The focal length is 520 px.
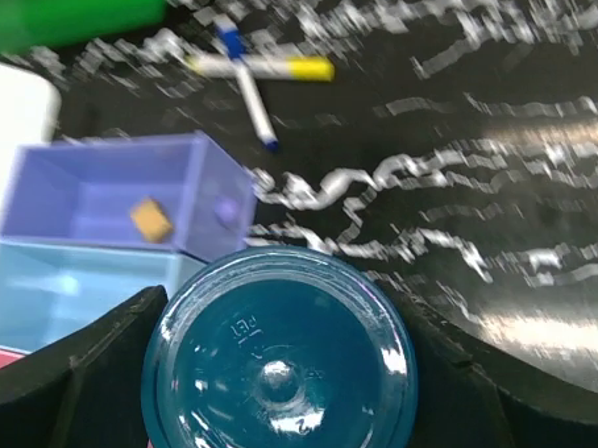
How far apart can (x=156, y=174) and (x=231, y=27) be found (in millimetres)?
130

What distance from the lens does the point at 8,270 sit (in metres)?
0.375

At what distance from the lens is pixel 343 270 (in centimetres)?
12.3

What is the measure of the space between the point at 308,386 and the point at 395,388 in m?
0.020

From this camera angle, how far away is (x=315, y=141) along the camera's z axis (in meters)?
0.376

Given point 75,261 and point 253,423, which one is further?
point 75,261

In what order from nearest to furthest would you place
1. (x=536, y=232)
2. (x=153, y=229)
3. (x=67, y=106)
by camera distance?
(x=536, y=232) → (x=153, y=229) → (x=67, y=106)

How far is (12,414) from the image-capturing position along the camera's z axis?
2.44 inches

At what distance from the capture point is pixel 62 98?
1.602ft

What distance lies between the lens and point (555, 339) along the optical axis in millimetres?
286

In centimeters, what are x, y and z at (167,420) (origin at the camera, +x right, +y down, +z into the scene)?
(-2.9, 4.4, 11.2)

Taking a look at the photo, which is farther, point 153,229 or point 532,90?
point 153,229

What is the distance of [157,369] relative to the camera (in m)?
0.113

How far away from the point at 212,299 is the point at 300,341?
0.023 meters

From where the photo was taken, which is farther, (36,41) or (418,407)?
(36,41)

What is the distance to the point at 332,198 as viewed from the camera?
1.176ft

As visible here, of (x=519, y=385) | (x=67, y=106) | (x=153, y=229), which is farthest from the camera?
(x=67, y=106)

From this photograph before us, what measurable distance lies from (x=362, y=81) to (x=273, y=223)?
0.400 feet

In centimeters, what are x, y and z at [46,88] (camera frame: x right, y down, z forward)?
(-22.4, -12.0, 45.3)

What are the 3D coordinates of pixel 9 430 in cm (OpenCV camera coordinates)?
(-3.4, 2.5, 5.9)

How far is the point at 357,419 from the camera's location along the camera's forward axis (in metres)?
0.114

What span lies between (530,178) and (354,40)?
0.540 feet

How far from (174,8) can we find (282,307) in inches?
16.58
